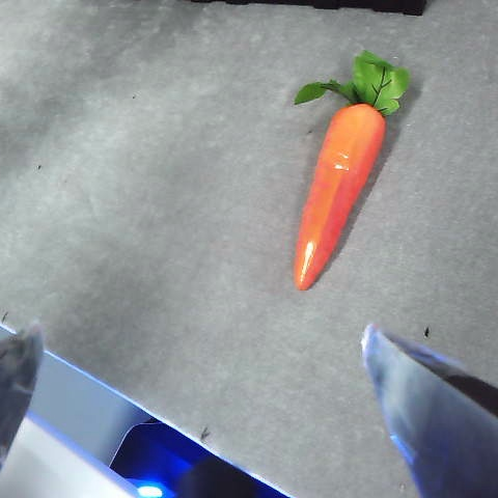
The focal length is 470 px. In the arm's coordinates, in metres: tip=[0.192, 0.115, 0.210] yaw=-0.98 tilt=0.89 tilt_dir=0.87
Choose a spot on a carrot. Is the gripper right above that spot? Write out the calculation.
Carrot: at (339, 192)
Going straight down, the gripper lands at: (302, 423)
Gap right in the image ≈ 0.042 m
Gap up in the image ≈ 0.147 m
Image right, in the arm's axes = (cos(yaw), sin(yaw)) = (cos(-0.98), sin(-0.98)) = (0.557, -0.830)
Image up, in the arm's axes = (-sin(yaw), cos(yaw)) = (0.830, 0.557)
Move = gap right * image right + gap up * image up = 0.042 * (0.557, -0.830) + 0.147 * (0.830, 0.557) = (0.145, 0.047) m
Target = tip + move = (0.192, 0.115) + (0.145, 0.047) = (0.337, 0.162) m
Length of the move = sqrt(0.145^2 + 0.047^2) = 0.152 m
Lined up (within 0.02 m)? 0.152 >= 0.02, so no
